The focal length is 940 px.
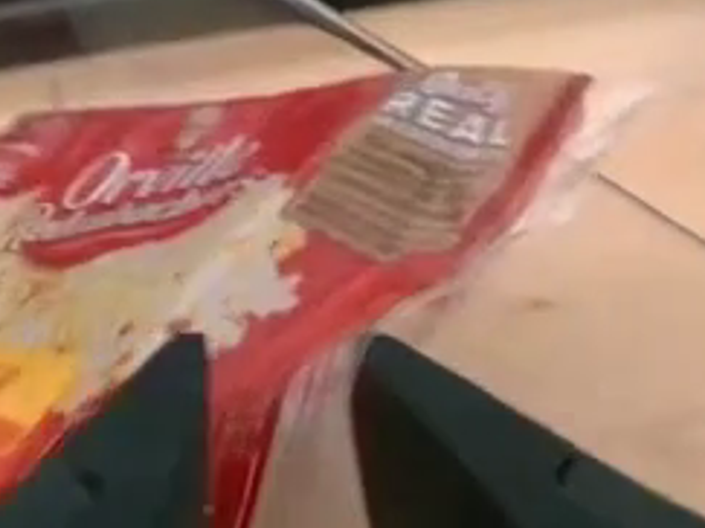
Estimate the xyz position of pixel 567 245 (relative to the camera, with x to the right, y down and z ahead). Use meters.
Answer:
(0.054, -0.005, 0.258)

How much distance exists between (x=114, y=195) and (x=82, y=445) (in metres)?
0.142

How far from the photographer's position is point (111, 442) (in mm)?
75

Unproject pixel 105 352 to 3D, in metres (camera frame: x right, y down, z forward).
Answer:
(-0.049, 0.018, 0.184)

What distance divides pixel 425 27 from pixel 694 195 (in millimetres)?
98

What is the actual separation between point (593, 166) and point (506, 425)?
205 millimetres

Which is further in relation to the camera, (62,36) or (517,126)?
(62,36)

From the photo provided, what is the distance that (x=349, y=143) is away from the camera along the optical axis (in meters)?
0.200

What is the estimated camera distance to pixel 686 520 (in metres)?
0.069

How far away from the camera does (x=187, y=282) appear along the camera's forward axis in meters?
0.188

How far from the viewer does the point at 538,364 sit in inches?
9.17

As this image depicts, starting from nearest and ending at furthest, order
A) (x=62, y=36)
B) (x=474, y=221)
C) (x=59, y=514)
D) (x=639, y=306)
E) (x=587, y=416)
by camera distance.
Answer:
(x=59, y=514) → (x=474, y=221) → (x=587, y=416) → (x=639, y=306) → (x=62, y=36)

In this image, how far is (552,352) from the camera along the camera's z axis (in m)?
0.236

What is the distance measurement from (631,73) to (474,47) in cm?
4.8

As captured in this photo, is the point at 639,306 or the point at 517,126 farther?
the point at 639,306

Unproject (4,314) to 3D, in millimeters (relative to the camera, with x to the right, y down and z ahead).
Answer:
(-75, 11, 195)

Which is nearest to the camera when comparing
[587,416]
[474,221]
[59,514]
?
[59,514]

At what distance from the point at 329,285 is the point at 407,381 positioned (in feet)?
0.280

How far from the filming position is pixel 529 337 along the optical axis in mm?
238

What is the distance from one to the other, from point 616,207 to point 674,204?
16 millimetres

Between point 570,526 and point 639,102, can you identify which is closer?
point 570,526

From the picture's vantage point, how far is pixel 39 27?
0.923 feet

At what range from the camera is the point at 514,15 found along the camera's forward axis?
0.319 m
